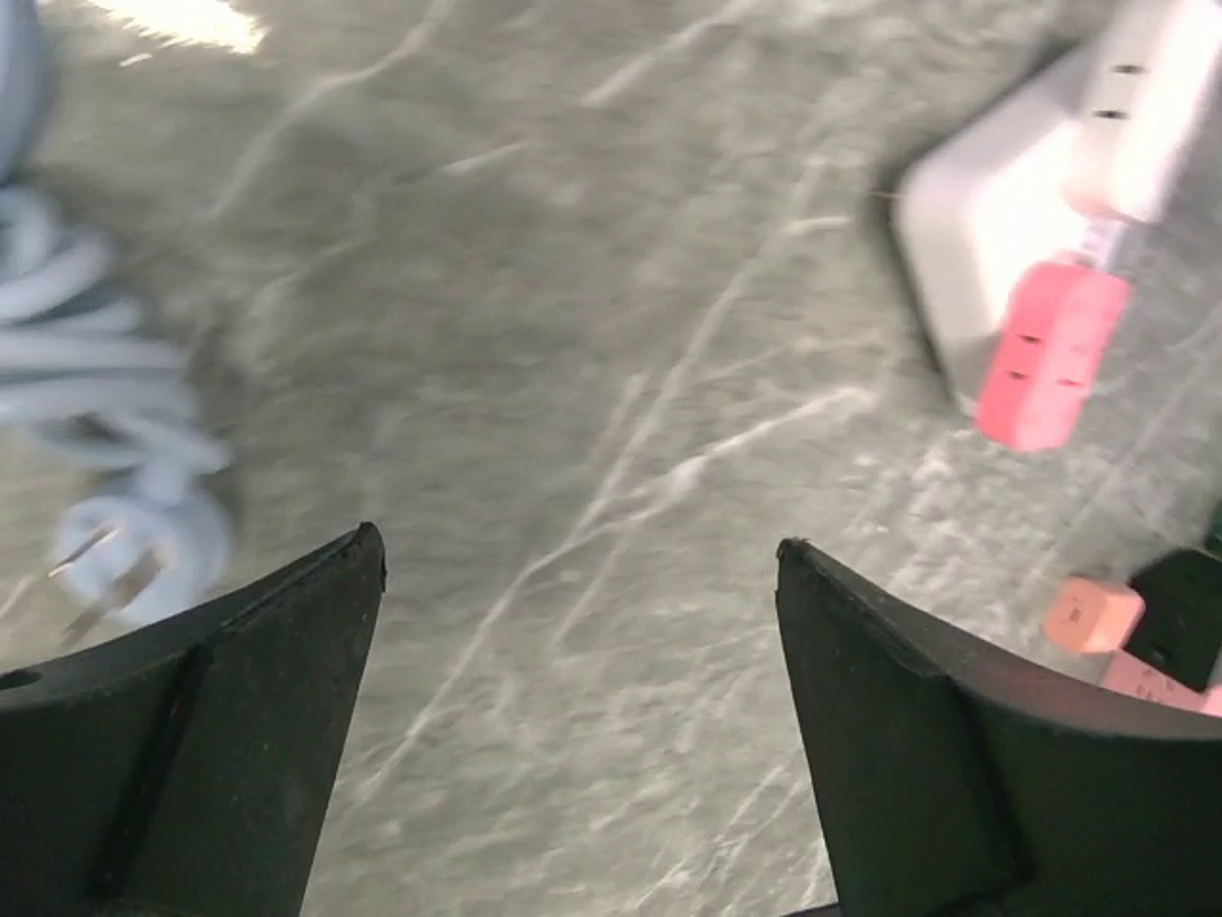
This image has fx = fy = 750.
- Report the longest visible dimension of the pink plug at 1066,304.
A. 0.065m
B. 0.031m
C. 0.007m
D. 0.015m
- A
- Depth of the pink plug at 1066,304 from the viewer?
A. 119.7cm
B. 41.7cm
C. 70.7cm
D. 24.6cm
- D
